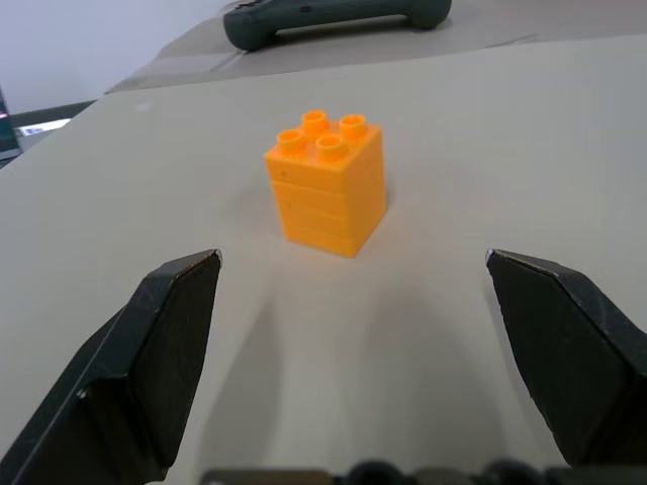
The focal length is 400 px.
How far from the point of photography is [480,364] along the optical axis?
0.11 m

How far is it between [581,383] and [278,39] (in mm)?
506

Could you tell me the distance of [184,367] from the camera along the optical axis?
7.5 cm

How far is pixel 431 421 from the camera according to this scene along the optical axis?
9.8 centimetres

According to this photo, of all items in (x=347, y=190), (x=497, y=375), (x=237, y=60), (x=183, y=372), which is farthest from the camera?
(x=237, y=60)

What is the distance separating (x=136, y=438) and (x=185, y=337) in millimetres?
19

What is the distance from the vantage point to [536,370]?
0.08 m

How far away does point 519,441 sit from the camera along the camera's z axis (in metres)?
0.09

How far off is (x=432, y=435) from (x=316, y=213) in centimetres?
8.6

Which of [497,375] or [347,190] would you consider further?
[347,190]

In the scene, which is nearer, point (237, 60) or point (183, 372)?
point (183, 372)

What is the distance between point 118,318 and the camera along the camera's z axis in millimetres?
67

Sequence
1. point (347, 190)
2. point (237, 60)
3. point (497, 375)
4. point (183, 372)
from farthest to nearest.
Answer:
1. point (237, 60)
2. point (347, 190)
3. point (497, 375)
4. point (183, 372)

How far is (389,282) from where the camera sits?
0.14m

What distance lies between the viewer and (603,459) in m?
0.07

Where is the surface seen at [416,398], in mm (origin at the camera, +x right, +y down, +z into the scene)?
(24, 40, 103)

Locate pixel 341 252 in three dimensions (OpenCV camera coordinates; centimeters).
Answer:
(0.7, 0.3, 15.4)

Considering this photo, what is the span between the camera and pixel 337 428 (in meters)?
0.10

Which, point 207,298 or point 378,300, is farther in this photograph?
point 378,300

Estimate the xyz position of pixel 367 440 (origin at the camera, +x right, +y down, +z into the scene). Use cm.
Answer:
(1.1, 4.8, 9.8)

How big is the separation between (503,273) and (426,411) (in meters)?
0.04

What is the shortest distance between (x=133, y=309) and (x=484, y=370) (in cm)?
8.7

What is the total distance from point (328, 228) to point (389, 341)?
52 millimetres
